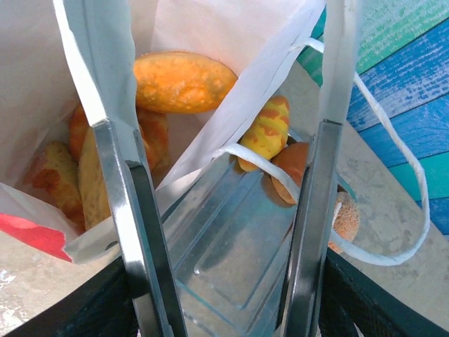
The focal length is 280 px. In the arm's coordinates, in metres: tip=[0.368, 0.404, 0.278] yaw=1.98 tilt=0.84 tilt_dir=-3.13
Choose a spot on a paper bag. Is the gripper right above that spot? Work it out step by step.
Paper bag: pixel (210, 35)
Where the gripper would land: (144, 249)
Error right in the picture: about 0.026 m
Error up in the picture: about 0.186 m
Picture right, in the arm's axes = (cos(yaw), sin(yaw)) = (cos(1.98), sin(1.98)) = (-0.398, 0.917)
Picture up, in the arm's axes = (-sin(yaw), cos(yaw)) = (-0.917, -0.398)
Move = error right * picture right + error up * picture up = 0.026 * (-0.398, 0.917) + 0.186 * (-0.917, -0.398) = (-0.181, -0.050) m
New position = tip + move = (0.368, 0.404) + (-0.181, -0.050) = (0.187, 0.354) m
Distance to move = sqrt((-0.181)^2 + (-0.050)^2) = 0.188 m
Lined up (within 0.02 m)? 0.188 >= 0.02, so no
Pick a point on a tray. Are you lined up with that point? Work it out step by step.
Tray: pixel (224, 260)
Where the gripper would land: (144, 249)
Error right in the picture: about 0.106 m
Error up in the picture: about -0.015 m
Picture right, in the arm's axes = (cos(yaw), sin(yaw)) = (cos(1.98), sin(1.98)) = (-0.398, 0.917)
Picture up, in the arm's axes = (-sin(yaw), cos(yaw)) = (-0.917, -0.398)
Move = error right * picture right + error up * picture up = 0.106 * (-0.398, 0.917) + (-0.015) * (-0.917, -0.398) = (-0.028, 0.103) m
New position = tip + move = (0.368, 0.404) + (-0.028, 0.103) = (0.340, 0.507) m
Distance to move = sqrt((-0.028)^2 + 0.103^2) = 0.107 m
Lined up (within 0.02 m)? 0.107 >= 0.02, so no
